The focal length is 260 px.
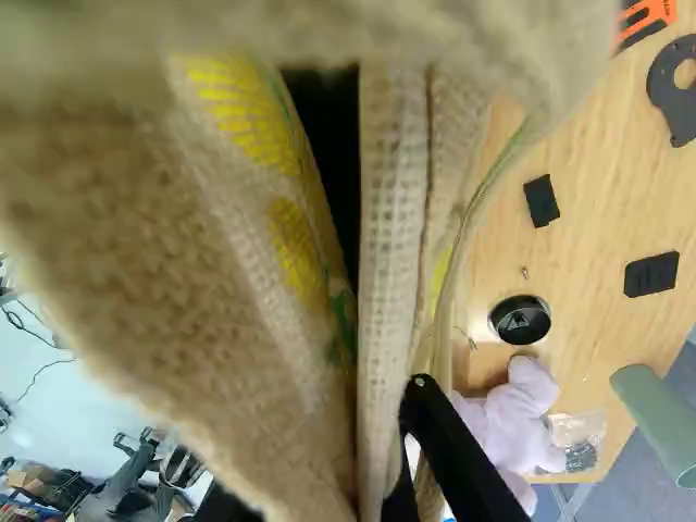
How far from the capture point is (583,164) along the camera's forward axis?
0.310 metres

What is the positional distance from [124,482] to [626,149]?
2852 millimetres

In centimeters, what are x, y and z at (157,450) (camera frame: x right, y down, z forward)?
(-157.1, 140.9, 201.2)

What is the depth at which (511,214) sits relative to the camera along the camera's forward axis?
0.347 meters

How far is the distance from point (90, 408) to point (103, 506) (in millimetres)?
795

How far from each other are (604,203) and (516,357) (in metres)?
0.269

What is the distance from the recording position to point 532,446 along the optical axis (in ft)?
1.314

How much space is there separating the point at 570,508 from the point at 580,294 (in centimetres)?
103.5

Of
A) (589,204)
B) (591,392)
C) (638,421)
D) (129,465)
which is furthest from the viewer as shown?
(129,465)

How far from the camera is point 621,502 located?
24.93 inches

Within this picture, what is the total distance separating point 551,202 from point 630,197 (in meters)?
0.097

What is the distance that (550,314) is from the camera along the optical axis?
1.333ft

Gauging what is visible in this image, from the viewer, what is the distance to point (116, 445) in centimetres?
223.3

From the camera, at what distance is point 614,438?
545 millimetres

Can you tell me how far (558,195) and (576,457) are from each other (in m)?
0.634

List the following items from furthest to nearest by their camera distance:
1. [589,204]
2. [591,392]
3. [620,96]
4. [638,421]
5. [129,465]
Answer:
[129,465]
[591,392]
[638,421]
[589,204]
[620,96]

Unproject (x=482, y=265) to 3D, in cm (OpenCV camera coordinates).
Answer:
(18.4, -0.8, 38.5)

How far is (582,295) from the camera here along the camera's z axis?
391 millimetres

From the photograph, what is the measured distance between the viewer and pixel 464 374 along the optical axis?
0.490 meters

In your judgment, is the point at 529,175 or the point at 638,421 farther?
the point at 638,421

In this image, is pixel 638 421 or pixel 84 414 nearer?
pixel 638 421

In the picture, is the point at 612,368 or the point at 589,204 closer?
the point at 589,204

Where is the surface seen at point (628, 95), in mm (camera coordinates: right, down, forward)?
(295, -192, 272)
